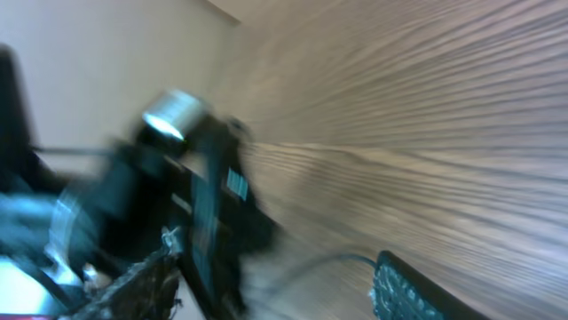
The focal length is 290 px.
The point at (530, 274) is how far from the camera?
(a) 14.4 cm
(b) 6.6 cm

(a) 14.4 cm

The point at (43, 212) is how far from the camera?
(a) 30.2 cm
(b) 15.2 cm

(b) 15.2 cm

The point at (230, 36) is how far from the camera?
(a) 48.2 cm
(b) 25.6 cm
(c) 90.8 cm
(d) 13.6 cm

(c) 90.8 cm

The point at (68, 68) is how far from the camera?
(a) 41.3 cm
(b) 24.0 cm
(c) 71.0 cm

(c) 71.0 cm

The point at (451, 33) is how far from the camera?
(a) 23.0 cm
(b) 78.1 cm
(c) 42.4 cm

(a) 23.0 cm

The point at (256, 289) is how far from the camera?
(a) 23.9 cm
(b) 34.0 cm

(b) 34.0 cm

